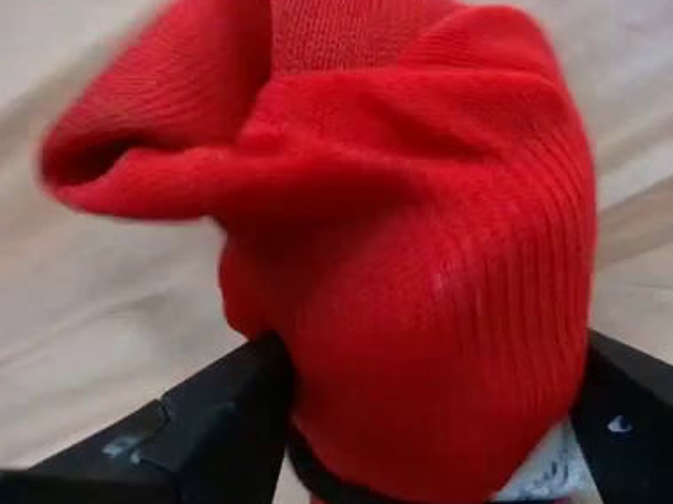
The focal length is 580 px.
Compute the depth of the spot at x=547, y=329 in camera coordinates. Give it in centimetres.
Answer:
8.1 centimetres.
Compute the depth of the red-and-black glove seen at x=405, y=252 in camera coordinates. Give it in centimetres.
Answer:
8.0 centimetres.
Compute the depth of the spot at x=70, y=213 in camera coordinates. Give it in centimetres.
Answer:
17.6 centimetres.
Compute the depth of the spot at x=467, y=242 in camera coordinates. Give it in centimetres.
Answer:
7.7 centimetres.
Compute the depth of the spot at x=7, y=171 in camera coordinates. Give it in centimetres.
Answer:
17.5 centimetres.
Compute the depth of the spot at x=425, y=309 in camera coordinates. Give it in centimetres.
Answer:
7.8 centimetres.
